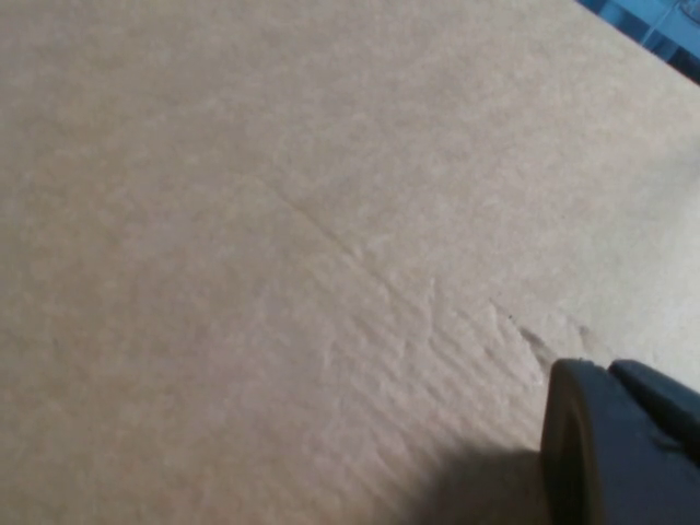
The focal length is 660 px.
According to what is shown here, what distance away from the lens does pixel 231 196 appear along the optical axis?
6.10 inches

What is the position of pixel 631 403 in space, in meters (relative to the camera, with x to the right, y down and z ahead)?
(0.043, 0.019, 0.099)

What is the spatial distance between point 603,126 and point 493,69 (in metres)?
0.039

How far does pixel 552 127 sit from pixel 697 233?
0.052 meters

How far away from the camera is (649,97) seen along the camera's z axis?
0.233 meters

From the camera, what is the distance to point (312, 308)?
0.143 meters

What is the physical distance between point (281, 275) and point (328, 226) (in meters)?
0.019

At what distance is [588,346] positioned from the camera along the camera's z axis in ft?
0.520

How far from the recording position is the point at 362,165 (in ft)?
0.571

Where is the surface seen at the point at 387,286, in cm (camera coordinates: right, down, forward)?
(1.0, 0.3, 15.2)

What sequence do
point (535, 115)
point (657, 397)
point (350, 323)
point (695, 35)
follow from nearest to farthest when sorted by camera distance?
point (657, 397), point (350, 323), point (535, 115), point (695, 35)

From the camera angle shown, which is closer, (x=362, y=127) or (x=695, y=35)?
(x=362, y=127)

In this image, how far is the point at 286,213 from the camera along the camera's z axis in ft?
0.512

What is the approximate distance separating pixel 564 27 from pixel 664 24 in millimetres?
1134

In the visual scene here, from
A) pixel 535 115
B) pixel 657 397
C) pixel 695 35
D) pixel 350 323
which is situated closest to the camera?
pixel 657 397

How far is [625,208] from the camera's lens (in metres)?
0.191

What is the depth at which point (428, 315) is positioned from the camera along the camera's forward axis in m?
0.151

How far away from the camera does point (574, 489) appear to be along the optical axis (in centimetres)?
10.1

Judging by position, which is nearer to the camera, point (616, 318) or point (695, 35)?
point (616, 318)

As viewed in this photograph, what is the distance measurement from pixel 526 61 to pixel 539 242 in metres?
0.080

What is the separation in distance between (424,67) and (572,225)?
2.65 inches

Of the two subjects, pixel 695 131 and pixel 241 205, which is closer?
pixel 241 205

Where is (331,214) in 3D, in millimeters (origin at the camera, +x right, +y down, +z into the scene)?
(-3, -14, 160)
